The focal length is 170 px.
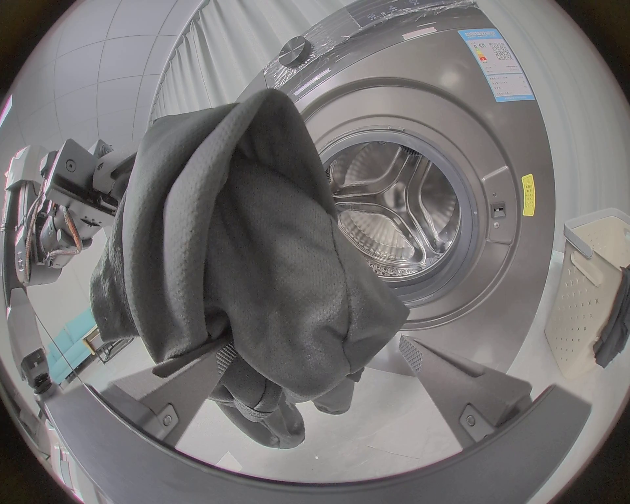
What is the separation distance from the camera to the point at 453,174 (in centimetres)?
17.4

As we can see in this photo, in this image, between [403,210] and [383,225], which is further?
[383,225]

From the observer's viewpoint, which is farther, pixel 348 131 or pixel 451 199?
pixel 451 199

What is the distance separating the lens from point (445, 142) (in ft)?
0.539

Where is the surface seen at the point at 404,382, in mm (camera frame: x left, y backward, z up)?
(-264, -395, -388)

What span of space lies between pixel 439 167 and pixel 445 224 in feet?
1.162

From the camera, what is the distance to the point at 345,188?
56.7 centimetres

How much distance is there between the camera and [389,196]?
0.493 m

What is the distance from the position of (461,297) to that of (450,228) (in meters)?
0.303

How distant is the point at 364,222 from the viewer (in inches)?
23.21

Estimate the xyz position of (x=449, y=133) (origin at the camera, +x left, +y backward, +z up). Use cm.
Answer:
(-17.2, -15.5, 15.2)

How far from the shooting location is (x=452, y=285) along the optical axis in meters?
0.235

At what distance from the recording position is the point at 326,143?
9.86 inches

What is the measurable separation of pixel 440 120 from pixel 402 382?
618 millimetres

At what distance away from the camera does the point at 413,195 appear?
451mm

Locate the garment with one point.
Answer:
(262, 249)

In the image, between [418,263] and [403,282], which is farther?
[418,263]

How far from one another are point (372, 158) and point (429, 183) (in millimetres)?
188
